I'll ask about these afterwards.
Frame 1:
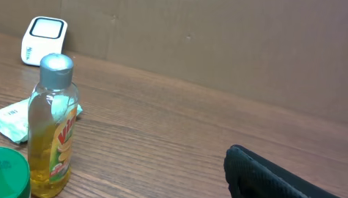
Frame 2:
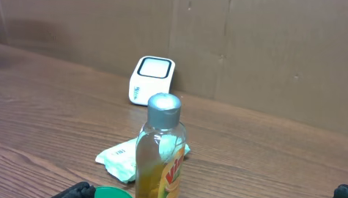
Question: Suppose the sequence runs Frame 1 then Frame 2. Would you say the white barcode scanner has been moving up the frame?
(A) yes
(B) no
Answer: B

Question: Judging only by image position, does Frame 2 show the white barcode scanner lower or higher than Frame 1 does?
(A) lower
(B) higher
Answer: A

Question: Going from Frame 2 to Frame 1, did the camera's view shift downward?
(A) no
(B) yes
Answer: B

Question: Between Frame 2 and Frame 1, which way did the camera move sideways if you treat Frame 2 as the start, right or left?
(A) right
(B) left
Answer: A

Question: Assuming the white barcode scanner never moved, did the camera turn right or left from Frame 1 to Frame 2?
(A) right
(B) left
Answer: B

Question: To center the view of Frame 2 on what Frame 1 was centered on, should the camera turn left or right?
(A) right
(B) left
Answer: A

